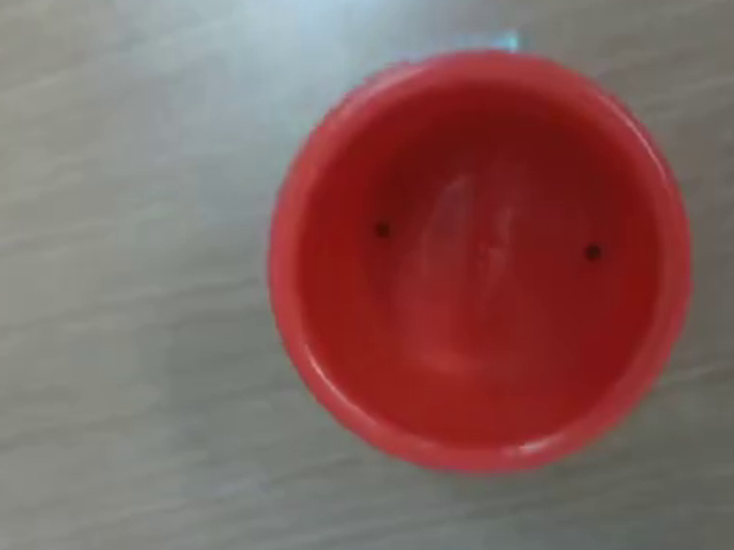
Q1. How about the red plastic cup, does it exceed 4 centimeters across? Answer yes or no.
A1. yes

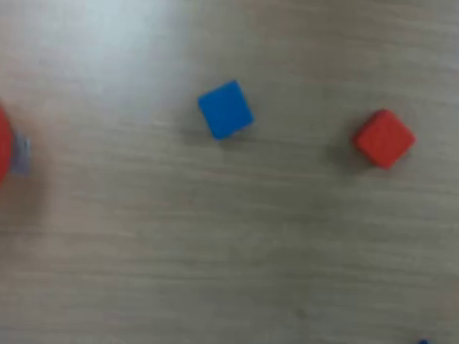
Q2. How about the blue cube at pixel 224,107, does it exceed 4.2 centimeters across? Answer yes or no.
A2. no

